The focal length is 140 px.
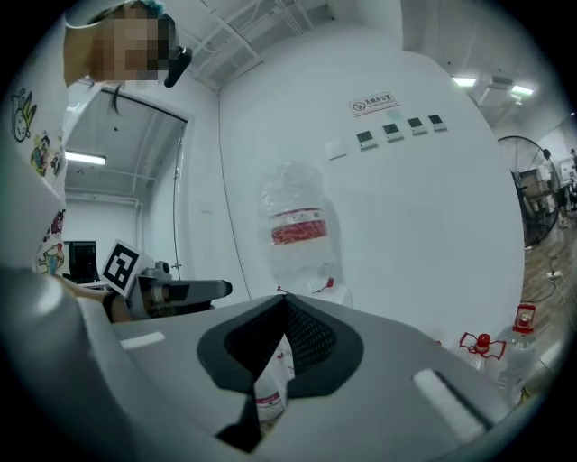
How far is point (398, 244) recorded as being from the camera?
0.492m

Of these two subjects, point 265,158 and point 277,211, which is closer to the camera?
point 277,211

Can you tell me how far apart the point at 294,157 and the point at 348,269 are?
668 millimetres

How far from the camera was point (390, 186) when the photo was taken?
1.695 ft

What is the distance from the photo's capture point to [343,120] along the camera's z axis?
0.620 metres

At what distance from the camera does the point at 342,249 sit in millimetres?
606

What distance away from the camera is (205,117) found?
3.937 ft

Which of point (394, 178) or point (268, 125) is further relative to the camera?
point (268, 125)

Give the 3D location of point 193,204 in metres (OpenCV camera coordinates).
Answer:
(-0.761, -0.189, 0.949)

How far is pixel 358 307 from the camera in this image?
1.788ft

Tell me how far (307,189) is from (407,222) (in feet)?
1.509

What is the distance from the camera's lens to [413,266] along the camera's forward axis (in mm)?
452

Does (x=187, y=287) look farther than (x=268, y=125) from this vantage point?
No

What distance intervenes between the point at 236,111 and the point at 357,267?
1666 mm

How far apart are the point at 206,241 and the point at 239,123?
1.072 meters

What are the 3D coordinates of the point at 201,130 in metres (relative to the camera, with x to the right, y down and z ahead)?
(-0.952, -1.062, 1.144)

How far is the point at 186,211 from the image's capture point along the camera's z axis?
0.891m

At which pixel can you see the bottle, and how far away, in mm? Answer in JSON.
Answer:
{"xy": [302, 230], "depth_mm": 434}
